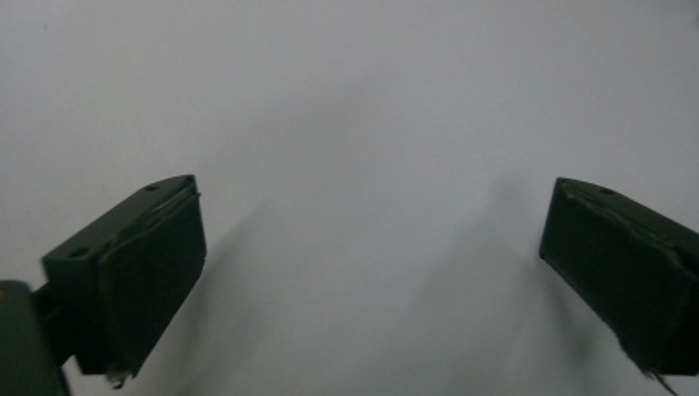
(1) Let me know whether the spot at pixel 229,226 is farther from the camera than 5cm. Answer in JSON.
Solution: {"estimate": true}
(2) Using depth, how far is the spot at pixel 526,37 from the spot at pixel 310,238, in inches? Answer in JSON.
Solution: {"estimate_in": 4.9}
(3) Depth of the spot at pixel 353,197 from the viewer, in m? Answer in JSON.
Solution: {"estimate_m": 0.118}
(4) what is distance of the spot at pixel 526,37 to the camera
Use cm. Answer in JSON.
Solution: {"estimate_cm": 15.1}
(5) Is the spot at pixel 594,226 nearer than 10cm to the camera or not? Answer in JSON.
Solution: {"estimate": true}
